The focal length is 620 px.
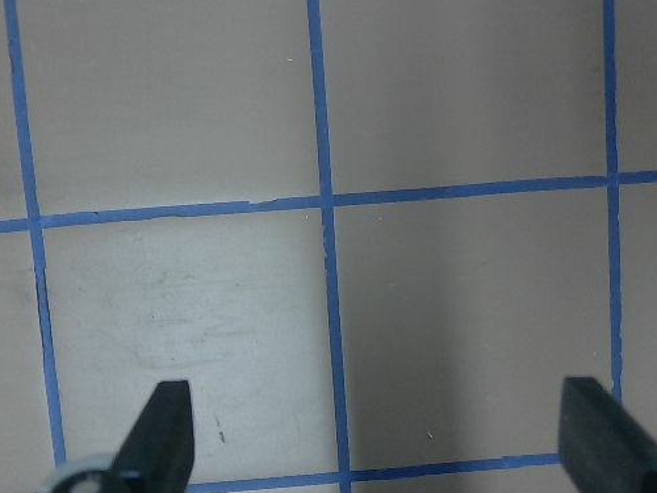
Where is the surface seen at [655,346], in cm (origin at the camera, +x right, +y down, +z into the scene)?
(28.0, 8.6, 52.6)

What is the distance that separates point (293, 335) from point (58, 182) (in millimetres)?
229

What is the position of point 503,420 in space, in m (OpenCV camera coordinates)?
(0.151, 0.149, 0.530)

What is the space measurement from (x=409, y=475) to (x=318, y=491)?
7.9 centimetres

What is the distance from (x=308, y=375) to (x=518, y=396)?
0.181m

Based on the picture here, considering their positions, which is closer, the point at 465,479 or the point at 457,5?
the point at 457,5

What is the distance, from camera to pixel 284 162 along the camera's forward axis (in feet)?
1.644

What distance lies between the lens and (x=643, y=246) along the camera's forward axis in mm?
516

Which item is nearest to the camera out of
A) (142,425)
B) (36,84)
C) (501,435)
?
(142,425)

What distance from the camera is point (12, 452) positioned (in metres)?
0.521

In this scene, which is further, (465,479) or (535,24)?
(465,479)

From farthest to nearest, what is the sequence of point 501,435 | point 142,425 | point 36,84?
point 501,435 → point 36,84 → point 142,425

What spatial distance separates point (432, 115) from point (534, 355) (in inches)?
8.70

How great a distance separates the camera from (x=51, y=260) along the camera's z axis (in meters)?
0.505

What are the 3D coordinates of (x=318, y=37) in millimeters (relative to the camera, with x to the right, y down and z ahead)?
(-8, -167, 491)

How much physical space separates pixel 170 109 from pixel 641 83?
385 millimetres

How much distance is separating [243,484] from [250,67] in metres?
0.350

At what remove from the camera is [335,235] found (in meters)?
0.508

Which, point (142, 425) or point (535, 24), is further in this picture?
point (535, 24)

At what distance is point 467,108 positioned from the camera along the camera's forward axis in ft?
1.641

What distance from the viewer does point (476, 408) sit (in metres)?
0.528

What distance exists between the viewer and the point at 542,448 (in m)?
0.534

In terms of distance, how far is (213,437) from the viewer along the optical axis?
0.524 m
